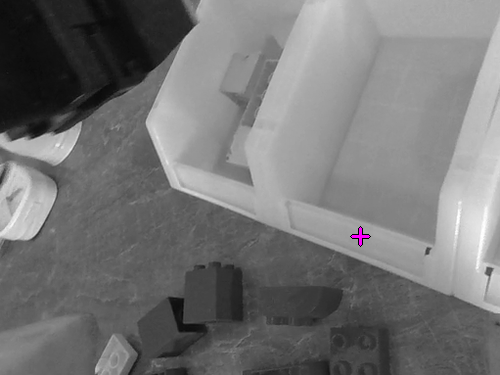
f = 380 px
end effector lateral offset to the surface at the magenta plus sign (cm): 4 to the right
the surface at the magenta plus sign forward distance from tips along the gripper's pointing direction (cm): 12
